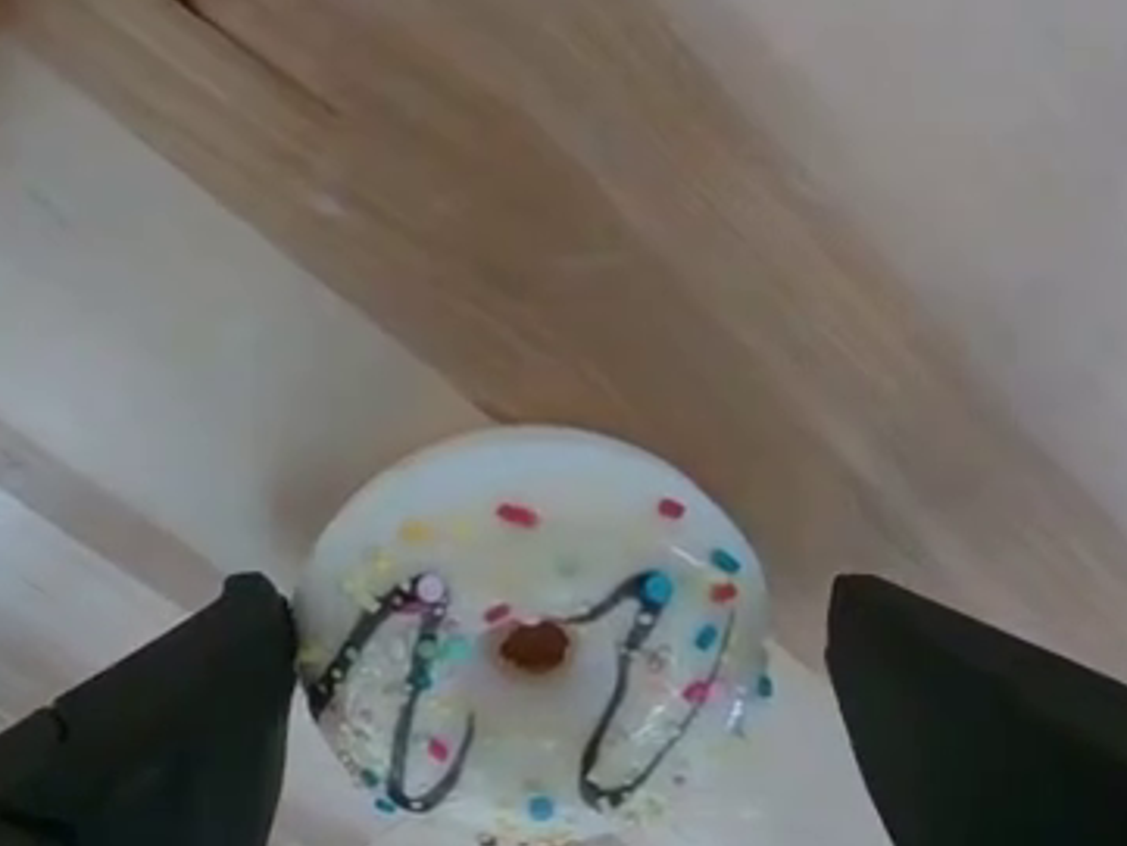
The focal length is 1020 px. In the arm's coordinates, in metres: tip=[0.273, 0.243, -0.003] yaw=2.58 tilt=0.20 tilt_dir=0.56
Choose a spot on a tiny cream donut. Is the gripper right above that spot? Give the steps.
Tiny cream donut: at (538, 675)
Spot straight below the gripper: (569, 615)
Offset right in the picture: about -0.003 m
Offset up in the picture: about -0.002 m
Picture right, in the arm's axes = (cos(yaw), sin(yaw)) = (cos(2.58), sin(2.58)) = (-0.846, 0.533)
Picture up, in the arm's axes = (-sin(yaw), cos(yaw)) = (-0.533, -0.846)
Move = offset right * picture right + offset up * picture up = -0.003 * (-0.846, 0.533) + (-0.002) * (-0.533, -0.846) = (0.004, 0.000) m
Goal = tip + move = (0.273, 0.243) + (0.004, 0.000) = (0.277, 0.243) m
Length of the move = sqrt(0.004^2 + 0.000^2) = 0.004 m
Lined up (within 0.02 m)? 0.004 < 0.02, so yes
